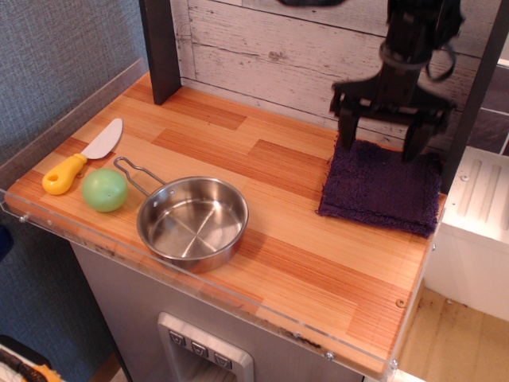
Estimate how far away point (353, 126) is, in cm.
43.3
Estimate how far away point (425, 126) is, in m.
0.412
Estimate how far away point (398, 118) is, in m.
0.425
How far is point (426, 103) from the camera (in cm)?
40.7
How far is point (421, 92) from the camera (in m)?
0.417
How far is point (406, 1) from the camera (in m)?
0.361
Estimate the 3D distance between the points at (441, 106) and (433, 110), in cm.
0.8
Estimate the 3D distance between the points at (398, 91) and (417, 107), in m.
0.023
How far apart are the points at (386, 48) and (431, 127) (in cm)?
8.1
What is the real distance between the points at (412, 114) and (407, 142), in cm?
3.4
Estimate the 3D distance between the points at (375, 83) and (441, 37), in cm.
7.7
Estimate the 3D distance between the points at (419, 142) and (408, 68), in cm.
8.2
